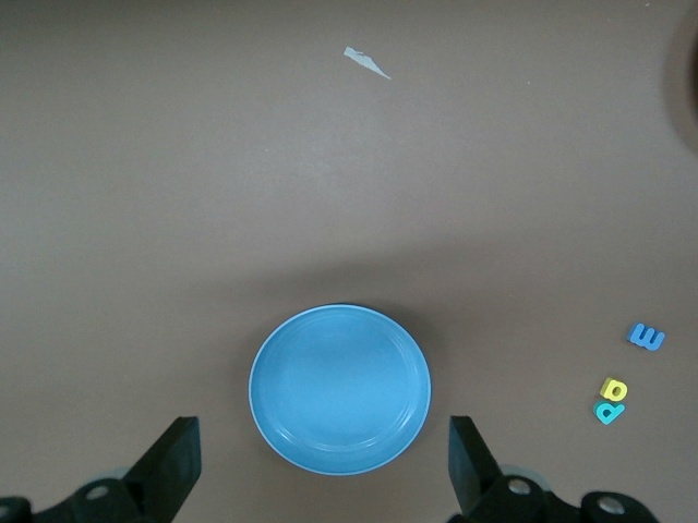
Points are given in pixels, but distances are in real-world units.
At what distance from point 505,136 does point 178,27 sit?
1.167ft

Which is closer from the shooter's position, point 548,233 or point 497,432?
point 548,233

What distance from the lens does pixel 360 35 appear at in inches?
16.95

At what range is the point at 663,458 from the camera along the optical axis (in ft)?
1.666

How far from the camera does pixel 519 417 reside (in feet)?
1.622

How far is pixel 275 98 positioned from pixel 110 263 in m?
0.250

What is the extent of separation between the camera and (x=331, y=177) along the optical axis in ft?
1.477

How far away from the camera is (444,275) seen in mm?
469

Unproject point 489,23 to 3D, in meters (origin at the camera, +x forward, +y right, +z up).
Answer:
(0.433, 0.141, 0.251)

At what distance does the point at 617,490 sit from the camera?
512mm

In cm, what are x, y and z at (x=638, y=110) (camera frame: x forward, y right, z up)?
(45.0, 30.7, 16.8)

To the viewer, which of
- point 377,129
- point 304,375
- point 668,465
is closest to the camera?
point 377,129

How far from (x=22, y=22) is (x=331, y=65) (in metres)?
0.308

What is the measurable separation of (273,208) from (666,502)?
1.942ft

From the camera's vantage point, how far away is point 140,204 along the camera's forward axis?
1.468 feet

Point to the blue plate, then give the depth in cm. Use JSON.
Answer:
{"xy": [339, 389], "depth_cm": 47.8}

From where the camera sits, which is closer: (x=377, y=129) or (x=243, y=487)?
(x=377, y=129)

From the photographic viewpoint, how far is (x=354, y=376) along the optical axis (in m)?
0.476
